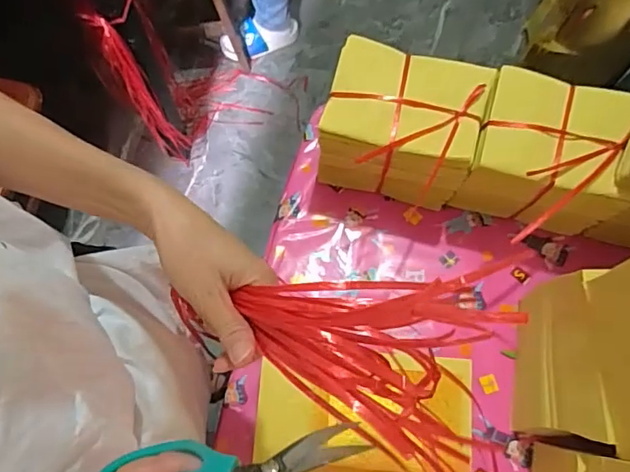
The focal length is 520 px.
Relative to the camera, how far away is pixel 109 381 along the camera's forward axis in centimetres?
33.8

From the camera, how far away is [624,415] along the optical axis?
437 mm

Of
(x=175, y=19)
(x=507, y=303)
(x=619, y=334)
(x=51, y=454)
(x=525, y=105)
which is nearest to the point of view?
(x=51, y=454)

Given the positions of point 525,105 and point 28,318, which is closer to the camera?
point 28,318

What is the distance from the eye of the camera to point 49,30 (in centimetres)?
104.1

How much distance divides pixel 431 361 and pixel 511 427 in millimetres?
354

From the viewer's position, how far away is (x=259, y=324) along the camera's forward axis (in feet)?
1.051

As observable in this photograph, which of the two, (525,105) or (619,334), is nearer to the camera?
(619,334)

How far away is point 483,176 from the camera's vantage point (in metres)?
0.576

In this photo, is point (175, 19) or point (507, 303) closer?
point (507, 303)

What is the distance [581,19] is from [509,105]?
93.1cm

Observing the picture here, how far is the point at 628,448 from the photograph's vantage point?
430 mm

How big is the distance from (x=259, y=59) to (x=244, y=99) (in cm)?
13.3

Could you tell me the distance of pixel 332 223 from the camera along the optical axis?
67.2cm

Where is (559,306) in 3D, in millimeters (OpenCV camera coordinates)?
(241, 73, 529)

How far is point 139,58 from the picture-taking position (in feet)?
3.637

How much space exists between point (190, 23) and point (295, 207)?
110.1cm

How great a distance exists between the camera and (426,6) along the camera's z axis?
1.625 meters

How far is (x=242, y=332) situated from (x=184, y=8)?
4.713 feet

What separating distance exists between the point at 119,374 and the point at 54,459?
114 millimetres

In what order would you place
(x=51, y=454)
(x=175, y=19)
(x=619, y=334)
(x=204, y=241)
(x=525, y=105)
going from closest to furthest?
(x=51, y=454) < (x=204, y=241) < (x=619, y=334) < (x=525, y=105) < (x=175, y=19)

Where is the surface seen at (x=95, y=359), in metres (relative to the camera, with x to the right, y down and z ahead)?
(-0.145, 0.081, 0.321)

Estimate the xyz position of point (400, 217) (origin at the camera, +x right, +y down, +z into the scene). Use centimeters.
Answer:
(10.7, -2.1, 67.9)
